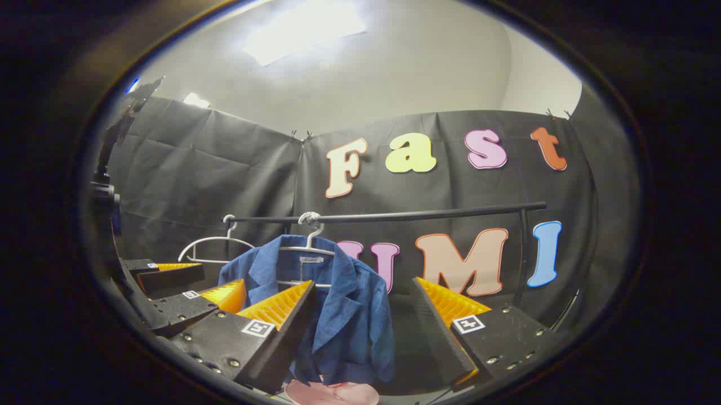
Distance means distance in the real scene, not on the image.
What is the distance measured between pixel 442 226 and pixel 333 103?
3.648 ft

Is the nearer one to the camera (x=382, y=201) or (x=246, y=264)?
(x=246, y=264)

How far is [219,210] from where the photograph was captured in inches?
25.71

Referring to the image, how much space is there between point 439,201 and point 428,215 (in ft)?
1.300

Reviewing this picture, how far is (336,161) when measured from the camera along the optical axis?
97.3 cm

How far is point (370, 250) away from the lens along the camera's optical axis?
75.4 cm

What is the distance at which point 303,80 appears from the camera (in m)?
0.926

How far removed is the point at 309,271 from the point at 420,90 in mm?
1145

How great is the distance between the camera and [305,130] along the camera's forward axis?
120.9 cm

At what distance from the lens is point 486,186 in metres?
0.606

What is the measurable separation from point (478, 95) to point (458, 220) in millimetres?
858

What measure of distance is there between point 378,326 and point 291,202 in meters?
0.862

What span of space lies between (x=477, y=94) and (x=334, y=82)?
2.977ft

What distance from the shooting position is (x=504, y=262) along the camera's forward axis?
19.57 inches

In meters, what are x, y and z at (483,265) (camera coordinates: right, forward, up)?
(0.456, 0.532, -0.251)

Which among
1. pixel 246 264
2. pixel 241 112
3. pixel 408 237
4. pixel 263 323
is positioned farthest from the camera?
pixel 241 112

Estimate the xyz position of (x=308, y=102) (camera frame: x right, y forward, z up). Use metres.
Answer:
(-0.388, 1.068, 0.863)

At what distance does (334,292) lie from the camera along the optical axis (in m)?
0.359

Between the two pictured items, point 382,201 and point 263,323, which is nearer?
point 263,323

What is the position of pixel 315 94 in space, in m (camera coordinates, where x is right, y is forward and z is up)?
(-0.328, 1.011, 0.898)

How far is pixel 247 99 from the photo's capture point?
3.307ft

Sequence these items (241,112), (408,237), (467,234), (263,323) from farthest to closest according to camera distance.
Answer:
(241,112) > (408,237) > (467,234) > (263,323)

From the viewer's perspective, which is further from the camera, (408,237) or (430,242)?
(408,237)
